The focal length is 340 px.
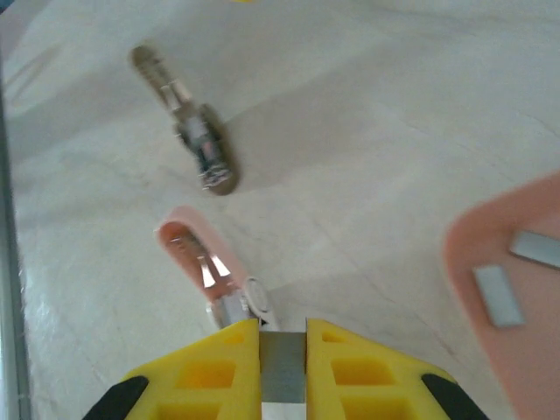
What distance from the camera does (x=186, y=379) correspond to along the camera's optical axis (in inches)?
2.78

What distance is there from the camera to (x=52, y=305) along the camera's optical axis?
11.01 inches

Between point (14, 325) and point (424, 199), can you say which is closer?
point (424, 199)

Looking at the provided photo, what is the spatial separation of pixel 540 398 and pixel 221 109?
25.2 centimetres

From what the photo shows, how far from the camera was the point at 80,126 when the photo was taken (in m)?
0.336

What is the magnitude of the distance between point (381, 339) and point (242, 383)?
0.440 feet

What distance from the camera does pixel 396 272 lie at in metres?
0.182

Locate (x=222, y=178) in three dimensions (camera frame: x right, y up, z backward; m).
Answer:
(-0.036, 0.022, -0.235)

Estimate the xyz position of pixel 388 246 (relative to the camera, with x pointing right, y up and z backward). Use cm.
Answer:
(6.1, -1.9, -18.8)

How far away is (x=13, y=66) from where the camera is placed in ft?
1.414

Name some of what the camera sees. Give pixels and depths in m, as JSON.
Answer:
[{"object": "pink stapler", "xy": [203, 260], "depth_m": 0.186}]

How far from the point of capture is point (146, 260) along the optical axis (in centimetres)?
25.3

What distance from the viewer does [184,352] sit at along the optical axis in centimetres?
7.3

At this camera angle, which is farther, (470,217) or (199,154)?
(199,154)

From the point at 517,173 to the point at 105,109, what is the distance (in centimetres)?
33.4

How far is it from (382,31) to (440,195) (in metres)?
0.122

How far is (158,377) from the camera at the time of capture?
0.209ft
